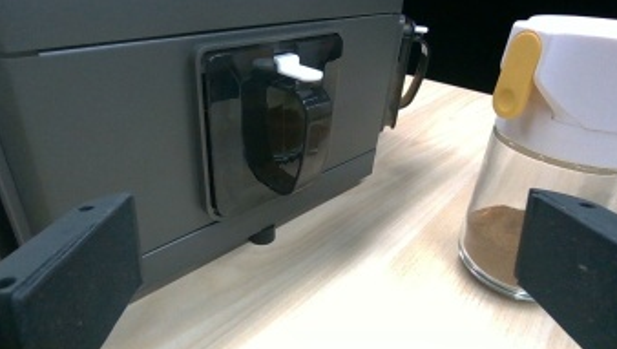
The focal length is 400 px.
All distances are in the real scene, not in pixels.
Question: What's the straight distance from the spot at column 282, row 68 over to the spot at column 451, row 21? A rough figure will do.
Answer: 866 mm.

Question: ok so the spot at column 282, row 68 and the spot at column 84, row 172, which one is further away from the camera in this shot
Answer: The spot at column 282, row 68.

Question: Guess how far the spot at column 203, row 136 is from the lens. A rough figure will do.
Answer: 165 mm.

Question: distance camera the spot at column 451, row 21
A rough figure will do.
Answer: 907 mm.

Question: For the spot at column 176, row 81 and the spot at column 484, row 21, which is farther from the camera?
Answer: The spot at column 484, row 21.

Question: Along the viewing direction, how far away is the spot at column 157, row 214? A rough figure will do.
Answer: 169 mm.

